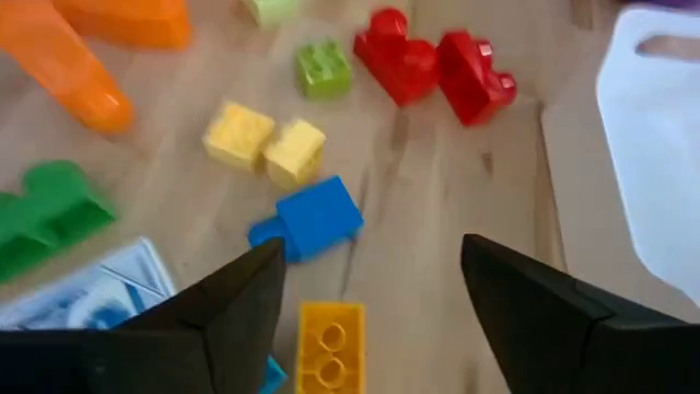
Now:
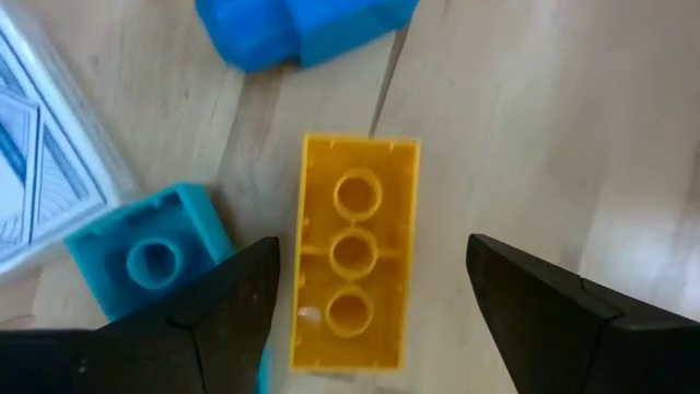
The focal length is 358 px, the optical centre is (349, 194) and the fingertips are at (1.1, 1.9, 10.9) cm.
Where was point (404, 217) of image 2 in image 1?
[359, 349]
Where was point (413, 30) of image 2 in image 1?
[359, 237]
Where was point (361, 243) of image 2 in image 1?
[336, 365]
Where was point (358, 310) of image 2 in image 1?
out of view
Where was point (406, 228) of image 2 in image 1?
[360, 356]
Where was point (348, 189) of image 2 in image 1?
[328, 333]
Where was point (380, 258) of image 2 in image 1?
[347, 375]
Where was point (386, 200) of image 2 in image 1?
[348, 339]
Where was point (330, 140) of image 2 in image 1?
[317, 306]
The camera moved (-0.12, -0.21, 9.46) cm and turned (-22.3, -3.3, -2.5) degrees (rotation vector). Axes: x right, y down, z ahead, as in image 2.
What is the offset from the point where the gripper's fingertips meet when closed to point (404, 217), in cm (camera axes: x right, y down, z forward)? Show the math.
In image 1: (359, 349)
Lens distortion: small
Corrected for the turn = (359, 349) rotated by (22.3, 3.3, 2.5) degrees = (375, 202)
Parallax in x = 375 - 404 = -29 px
Pixels from centre = 375 - 349 = 26 px
Depth = (focal length * move right - pixels from centre * move ahead) / parallax = (358 * (-0.12) - 26 * 9.46) / (-29) = (-42.96 - 245.96) / (-29) = -288.92 / (-29) = 10.0 cm
Right of the camera = (x - centre x) * depth / focal length = (404 - 349) * 10.0 / 358 = 1.5 cm
Down from the camera = (y - centre y) * depth / focal length = (217 - 194) * 10.0 / 358 = 0.6 cm
Offset = (right, down, depth) - fingertips = (1.5, 0.6, 10.0) - (1.1, 1.9, 10.9) = (0.4, -1.3, -0.9) cm
Is that point where the fingertips would close? maybe
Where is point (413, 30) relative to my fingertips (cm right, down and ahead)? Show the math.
In image 1: (359, 237)
Lens distortion: small
Corrected for the turn = (359, 237) rotated by (22.3, 3.3, 2.5) degrees = (382, 96)
Parallax in y = 96 - 30 = 66 px
Pixels from centre = 96 - 194 = -98 px
Depth = (focal length * move down - pixels from centre * move ahead) / parallax = (358 * (-0.21) - (-98) * 9.46) / 66 = (-75.18 - (-927.08)) / 66 = 851.9 / 66 = 12.9 cm
Right of the camera = (x - centre x) * depth / focal length = (413 - 349) * 12.9 / 358 = 2.3 cm
Down from the camera = (y - centre y) * depth / focal length = (30 - 194) * 12.9 / 358 = -5.9 cm
Offset = (right, down, depth) - fingertips = (2.3, -5.9, 12.9) - (1.1, 1.9, 10.9) = (1.2, -7.8, 2.0) cm
Is that point where the fingertips would close? no
